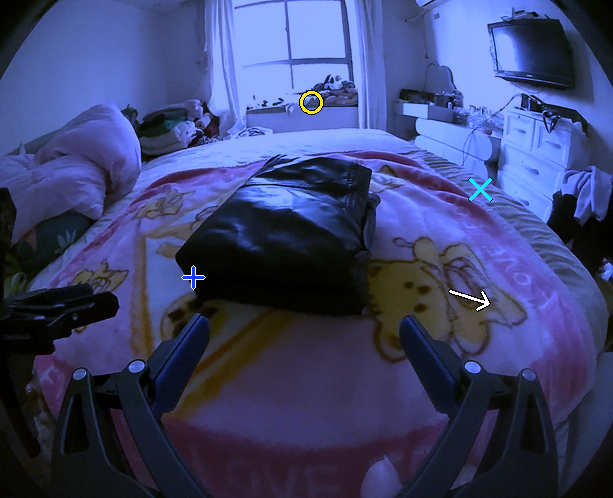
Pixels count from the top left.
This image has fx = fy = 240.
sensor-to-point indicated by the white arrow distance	19.2 centimetres
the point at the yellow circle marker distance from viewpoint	246.1 centimetres
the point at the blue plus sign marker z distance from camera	25.7 centimetres
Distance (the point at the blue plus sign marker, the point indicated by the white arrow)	33.8 centimetres
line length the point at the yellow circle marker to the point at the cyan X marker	259.3 centimetres
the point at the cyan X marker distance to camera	50.3 centimetres
